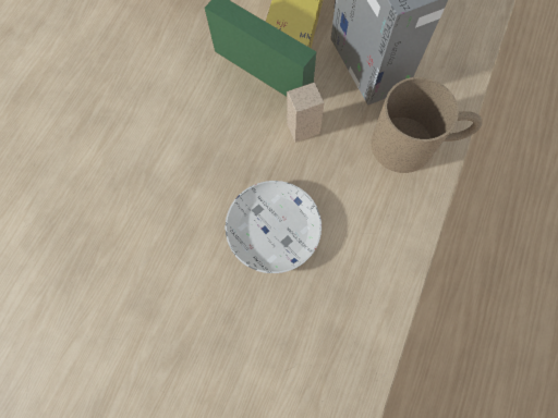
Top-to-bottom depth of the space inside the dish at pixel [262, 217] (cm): 1.4
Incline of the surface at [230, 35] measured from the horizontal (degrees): 90
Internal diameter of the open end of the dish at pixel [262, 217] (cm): 10.8
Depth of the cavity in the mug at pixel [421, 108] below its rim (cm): 8.4
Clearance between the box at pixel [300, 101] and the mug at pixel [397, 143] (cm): 6.5
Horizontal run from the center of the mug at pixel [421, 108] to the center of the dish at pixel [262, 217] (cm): 19.6
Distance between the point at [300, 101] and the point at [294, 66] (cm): 4.7
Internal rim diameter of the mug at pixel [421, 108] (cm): 7.4
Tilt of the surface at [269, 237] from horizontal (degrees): 0
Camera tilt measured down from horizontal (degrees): 72
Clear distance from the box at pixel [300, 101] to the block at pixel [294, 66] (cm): 1.8
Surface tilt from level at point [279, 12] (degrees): 0
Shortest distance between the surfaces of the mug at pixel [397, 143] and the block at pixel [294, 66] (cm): 9.6
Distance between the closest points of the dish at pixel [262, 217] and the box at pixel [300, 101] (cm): 6.2
